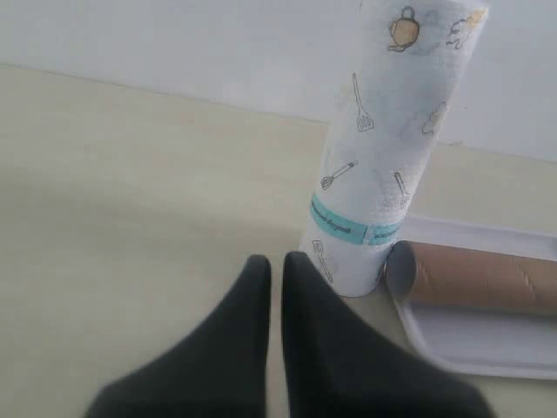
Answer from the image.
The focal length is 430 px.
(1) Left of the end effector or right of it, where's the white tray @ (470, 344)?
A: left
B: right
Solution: B
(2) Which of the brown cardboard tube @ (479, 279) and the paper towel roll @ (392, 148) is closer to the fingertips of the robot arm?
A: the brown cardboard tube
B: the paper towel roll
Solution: B
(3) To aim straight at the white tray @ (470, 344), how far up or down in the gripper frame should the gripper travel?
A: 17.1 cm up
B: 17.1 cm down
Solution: B
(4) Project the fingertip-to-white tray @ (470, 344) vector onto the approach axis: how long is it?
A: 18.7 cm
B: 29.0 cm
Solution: A
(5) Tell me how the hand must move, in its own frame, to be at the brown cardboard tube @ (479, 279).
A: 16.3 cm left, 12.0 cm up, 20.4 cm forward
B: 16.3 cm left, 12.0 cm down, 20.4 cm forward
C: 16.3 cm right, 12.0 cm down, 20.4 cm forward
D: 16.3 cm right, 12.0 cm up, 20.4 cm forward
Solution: C
